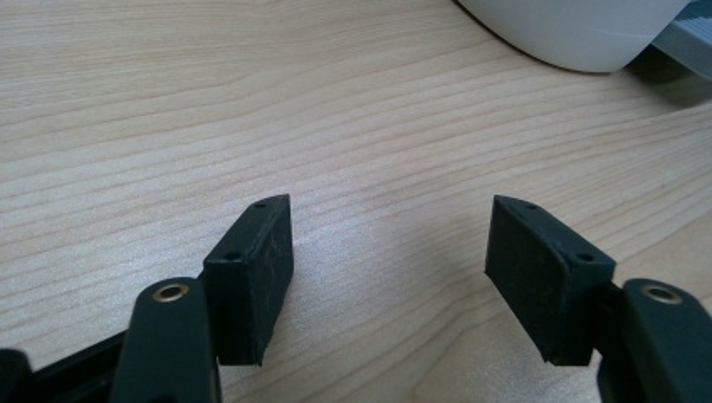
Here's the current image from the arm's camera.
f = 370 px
How far away from the viewer does the surface at (24, 261) sit in centimeters? A rough figure will do. Say it as you would aloud.
ten centimetres

what is distance of the surface at (469, 224) to the camera
Give it in centimeters. A rough figure will do. Say it as you would aloud.
twelve centimetres

In this picture, how far from the camera is the surface at (162, 204) in centimeters? A rough figure will do. Say it as you would aloud.
eleven centimetres

Estimate depth: the surface at (460, 385). Give it in centimeters. A rough figure will do. Say it as you would aloud.
nine centimetres

what depth is the surface at (94, 180) at
Give it in centimeters. A rough figure will do. Say it as you would aloud.
twelve centimetres

Find the distance between the surface at (650, 115) and the camera. Give it in centimeters. A rough figure will do. Say it as you would aloud.
sixteen centimetres

What distance is the surface at (207, 94) from the camera at in centimeters? A rough figure will do. Say it as you would aloud.
fourteen centimetres

